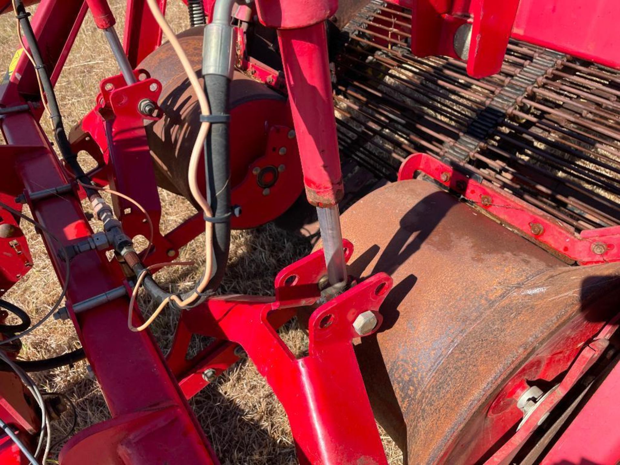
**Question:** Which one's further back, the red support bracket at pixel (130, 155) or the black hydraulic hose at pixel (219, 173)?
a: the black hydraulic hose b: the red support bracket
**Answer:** b

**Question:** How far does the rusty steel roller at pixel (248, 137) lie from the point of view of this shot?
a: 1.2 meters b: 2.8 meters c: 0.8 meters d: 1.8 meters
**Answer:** d

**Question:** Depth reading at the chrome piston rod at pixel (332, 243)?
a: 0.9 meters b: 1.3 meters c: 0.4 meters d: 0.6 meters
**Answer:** b

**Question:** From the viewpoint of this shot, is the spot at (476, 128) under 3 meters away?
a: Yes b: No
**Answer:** a

